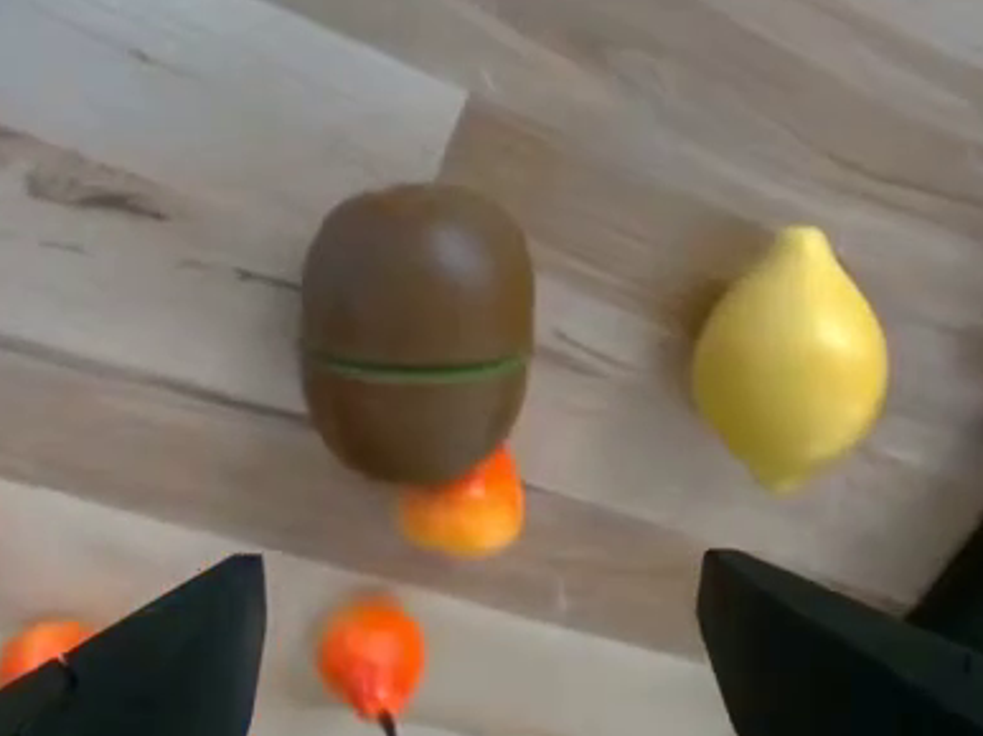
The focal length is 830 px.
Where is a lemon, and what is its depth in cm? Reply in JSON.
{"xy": [791, 356], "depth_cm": 18.9}
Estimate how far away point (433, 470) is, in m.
0.185
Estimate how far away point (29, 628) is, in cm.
23.8
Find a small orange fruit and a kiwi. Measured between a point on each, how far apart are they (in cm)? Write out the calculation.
Small orange fruit: at (463, 511), depth ≈ 20.4 cm
Kiwi: at (420, 331), depth ≈ 16.9 cm
Gap across the image ≈ 4.1 cm
Depth gap = 20.4 - 16.9 = 3.5 cm
Distance = √(gap across the image² + depth gap²) = √(4.1² + 3.5²) = 5.4 cm
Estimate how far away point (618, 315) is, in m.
0.215
